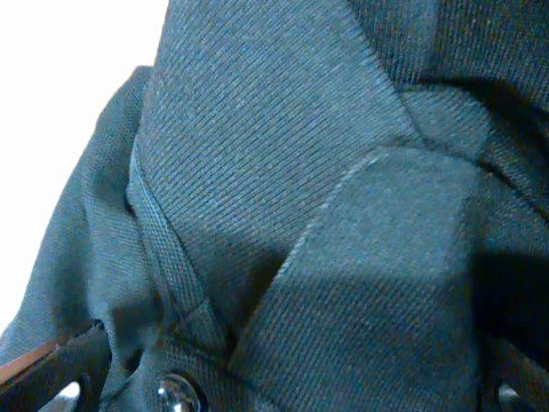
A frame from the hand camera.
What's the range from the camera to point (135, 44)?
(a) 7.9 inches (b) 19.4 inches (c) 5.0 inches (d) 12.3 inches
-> (c)
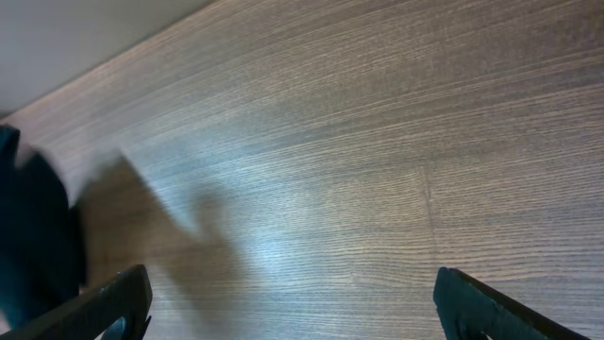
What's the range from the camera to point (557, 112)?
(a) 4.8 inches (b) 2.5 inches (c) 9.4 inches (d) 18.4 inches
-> (c)
